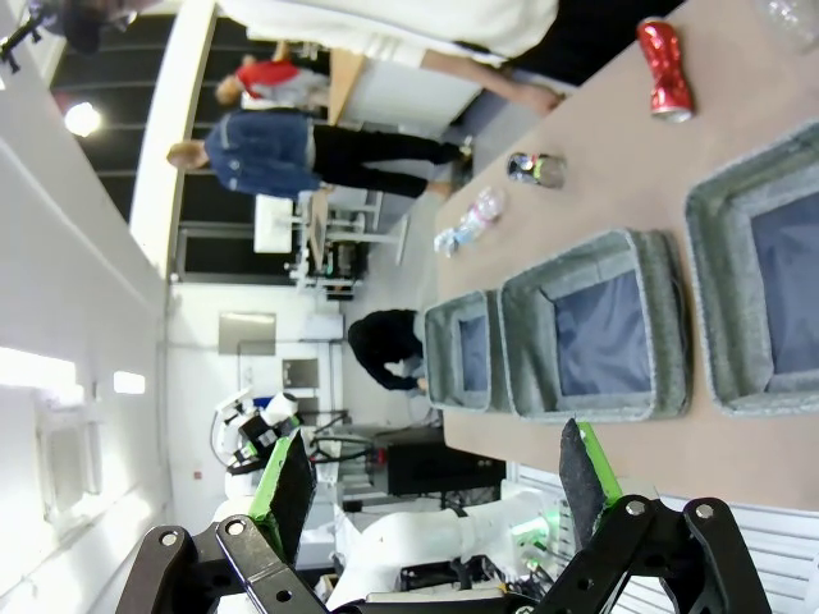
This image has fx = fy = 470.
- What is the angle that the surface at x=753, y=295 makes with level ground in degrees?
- Approx. 13°
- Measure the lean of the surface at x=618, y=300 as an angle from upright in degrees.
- Approx. 89°
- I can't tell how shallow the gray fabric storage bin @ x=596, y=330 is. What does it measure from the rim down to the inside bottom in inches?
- Approx. 3.0 inches
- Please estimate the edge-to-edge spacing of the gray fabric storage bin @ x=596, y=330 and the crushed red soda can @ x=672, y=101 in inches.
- Approx. 5.3 inches
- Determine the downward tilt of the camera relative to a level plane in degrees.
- Approx. 19°
